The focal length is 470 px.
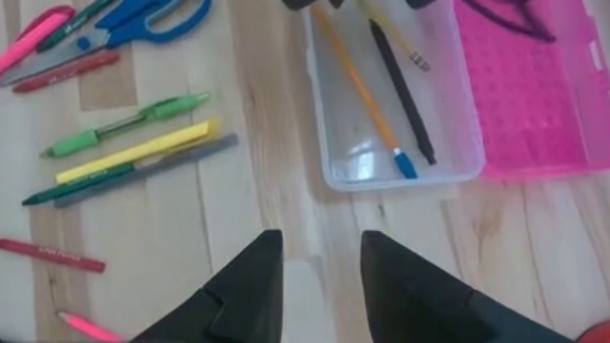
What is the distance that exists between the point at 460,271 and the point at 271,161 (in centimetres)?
18.3

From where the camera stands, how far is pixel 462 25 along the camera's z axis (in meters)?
0.452

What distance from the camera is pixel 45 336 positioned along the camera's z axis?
330mm

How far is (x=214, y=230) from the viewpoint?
370 millimetres

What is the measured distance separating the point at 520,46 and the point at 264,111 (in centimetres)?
25.7

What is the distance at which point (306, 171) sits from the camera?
395 mm

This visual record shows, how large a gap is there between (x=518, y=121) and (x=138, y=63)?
0.345 m

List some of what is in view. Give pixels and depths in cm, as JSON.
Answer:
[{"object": "black pen", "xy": [404, 91], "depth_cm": 42.0}, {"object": "orange pencil", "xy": [363, 91], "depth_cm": 41.2}]

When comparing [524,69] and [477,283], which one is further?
[524,69]

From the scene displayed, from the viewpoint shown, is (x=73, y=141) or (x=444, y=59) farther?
(x=444, y=59)

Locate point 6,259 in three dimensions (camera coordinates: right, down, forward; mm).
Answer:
(-225, 66, 337)

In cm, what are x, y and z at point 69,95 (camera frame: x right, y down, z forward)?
(-19.5, -6.3, 37.3)

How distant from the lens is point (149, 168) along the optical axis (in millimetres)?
369

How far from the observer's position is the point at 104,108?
0.376 metres

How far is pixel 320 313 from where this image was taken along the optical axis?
370 millimetres

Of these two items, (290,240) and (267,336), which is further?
(290,240)

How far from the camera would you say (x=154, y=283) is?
35.2cm

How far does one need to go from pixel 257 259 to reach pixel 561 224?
0.415 m
